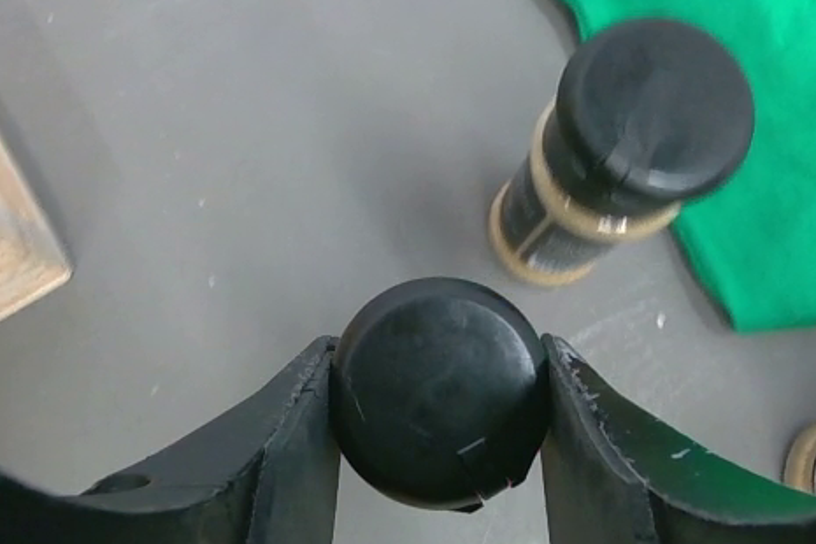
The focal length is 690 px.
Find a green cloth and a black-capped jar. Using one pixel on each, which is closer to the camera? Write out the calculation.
Green cloth: pixel (815, 37), depth ≈ 23.5 cm
Black-capped jar: pixel (437, 397), depth ≈ 12.4 cm
Depths: 12.4 < 23.5
Closer: black-capped jar
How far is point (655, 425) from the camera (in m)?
0.10
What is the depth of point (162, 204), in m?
0.23
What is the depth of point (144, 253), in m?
0.23
